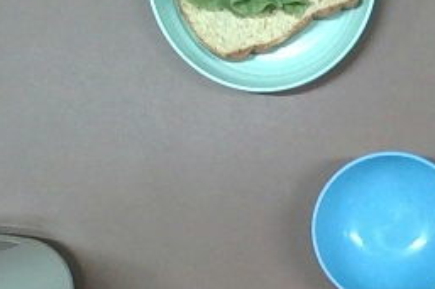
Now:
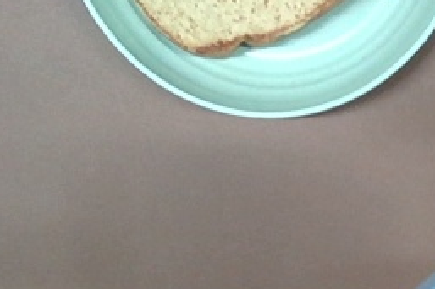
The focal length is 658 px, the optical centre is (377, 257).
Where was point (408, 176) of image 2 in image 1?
[354, 127]
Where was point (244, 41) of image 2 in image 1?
[253, 49]
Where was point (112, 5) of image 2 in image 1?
[177, 33]
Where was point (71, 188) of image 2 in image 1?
[149, 146]
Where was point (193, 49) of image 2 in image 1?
[224, 55]
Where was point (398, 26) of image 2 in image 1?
[341, 36]
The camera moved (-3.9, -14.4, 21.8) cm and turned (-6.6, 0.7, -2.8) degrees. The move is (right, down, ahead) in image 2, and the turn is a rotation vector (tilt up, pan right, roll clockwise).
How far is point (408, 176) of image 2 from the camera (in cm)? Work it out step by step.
Same point in image 1: (354, 127)
Lens distortion: small
With the camera's turn undone = (354, 127) rotated by (6.6, -0.7, 2.8) degrees = (354, 45)
Parallax in y = 45 - 176 = -131 px
Pixels from centre = 45 - 257 = -212 px
Depth = (focal length * move down - pixels from centre * move ahead) / parallax = (658 * (-14.4) - (-212) * 21.8) / (-131) = (-9475.2 - (-4621.6)) / (-131) = -4853.6 / (-131) = 37.1 cm
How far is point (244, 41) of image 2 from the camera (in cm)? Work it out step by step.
Same point in image 1: (253, 49)
Lens distortion: small
With the camera's turn undone = (253, 49) rotated by (6.6, -0.7, 2.8) degrees = (252, -45)
Parallax in y = -45 - 41 = -86 px
Pixels from centre = -45 - 257 = -302 px
Depth = (focal length * move down - pixels from centre * move ahead) / parallax = (658 * (-14.4) - (-302) * 21.8) / (-86) = (-9475.2 - (-6583.6)) / (-86) = -2891.6 / (-86) = 33.6 cm
